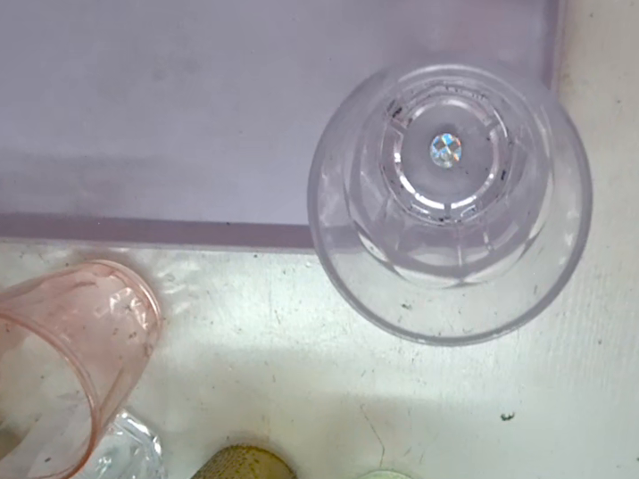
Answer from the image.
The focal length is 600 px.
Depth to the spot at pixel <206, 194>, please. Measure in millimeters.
285 mm.

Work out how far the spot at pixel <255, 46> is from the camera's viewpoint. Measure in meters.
0.261 m.

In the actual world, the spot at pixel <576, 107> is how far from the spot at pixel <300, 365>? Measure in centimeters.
17.3 cm.

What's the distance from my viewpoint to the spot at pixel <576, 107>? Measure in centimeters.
24.2 cm.

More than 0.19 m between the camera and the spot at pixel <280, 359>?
Yes.

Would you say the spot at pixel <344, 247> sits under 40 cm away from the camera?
Yes.

